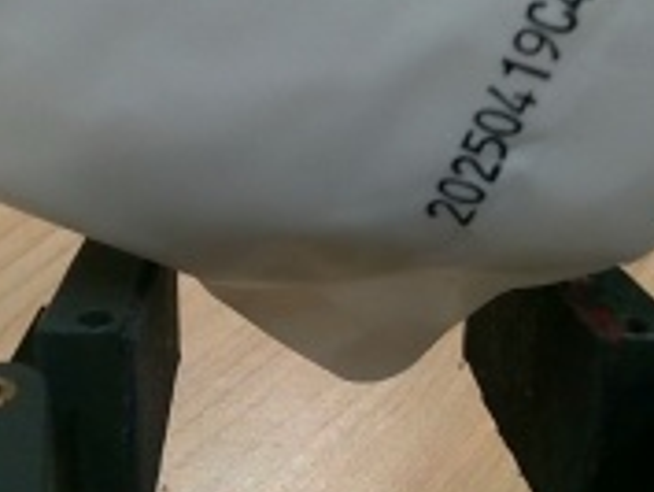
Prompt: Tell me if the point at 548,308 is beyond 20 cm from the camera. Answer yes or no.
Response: No

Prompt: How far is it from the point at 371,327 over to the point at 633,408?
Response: It's about 2.4 cm.

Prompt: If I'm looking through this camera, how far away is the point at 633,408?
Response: Estimated at 7.3 cm.

